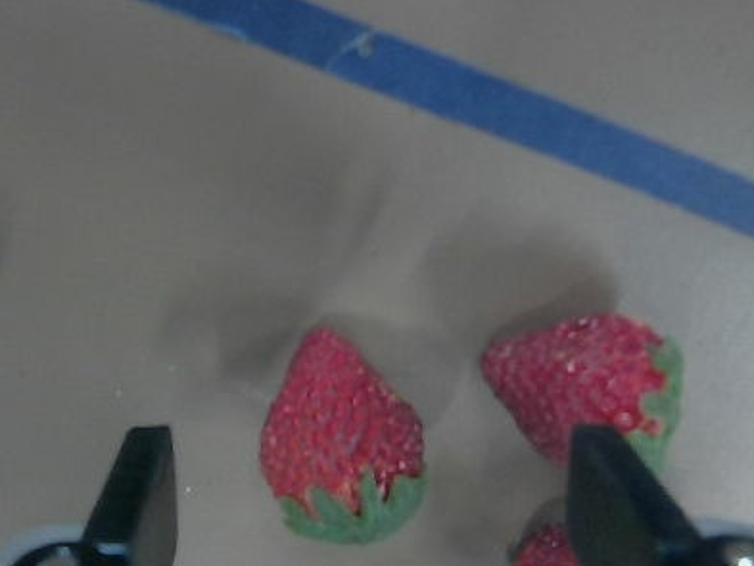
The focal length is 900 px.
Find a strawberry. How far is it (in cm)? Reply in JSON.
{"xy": [340, 436], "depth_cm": 15.9}
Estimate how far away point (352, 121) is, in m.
0.155
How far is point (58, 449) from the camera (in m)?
0.185
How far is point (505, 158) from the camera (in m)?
0.160
